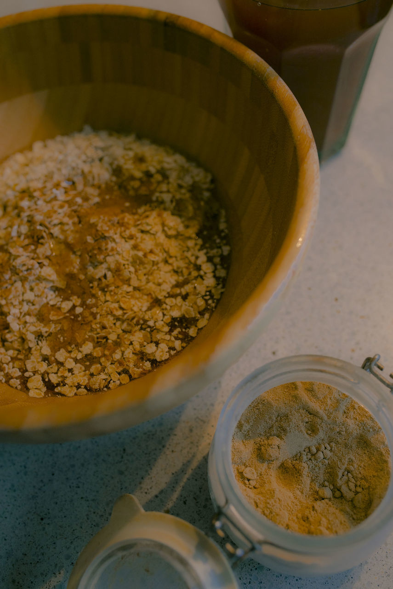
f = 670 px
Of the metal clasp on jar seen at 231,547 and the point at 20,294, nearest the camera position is the metal clasp on jar seen at 231,547.
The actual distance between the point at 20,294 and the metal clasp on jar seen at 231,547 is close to 20.9 centimeters.
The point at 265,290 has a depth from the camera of 31.6 centimeters.
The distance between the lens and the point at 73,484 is 41.8 centimeters.
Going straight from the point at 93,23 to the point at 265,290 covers 24.7 centimeters.
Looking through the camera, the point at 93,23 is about 45.0 centimeters away.
